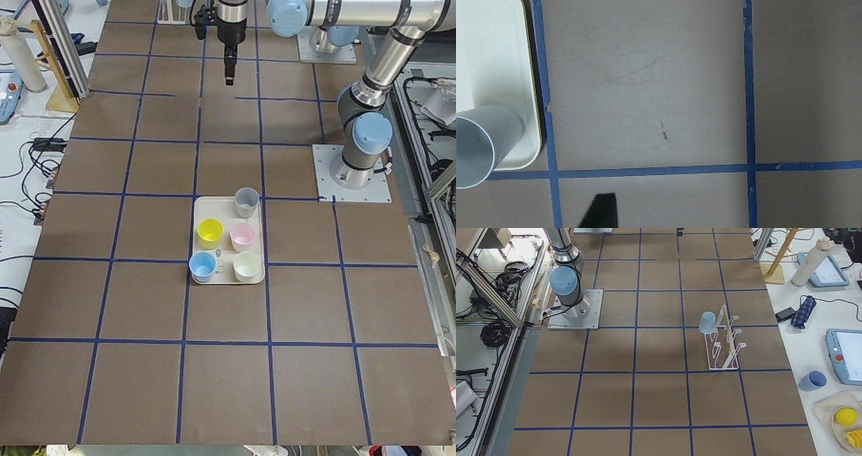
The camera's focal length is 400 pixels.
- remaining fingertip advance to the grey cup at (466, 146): 29 centimeters
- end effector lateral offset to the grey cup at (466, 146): left: 29 centimeters
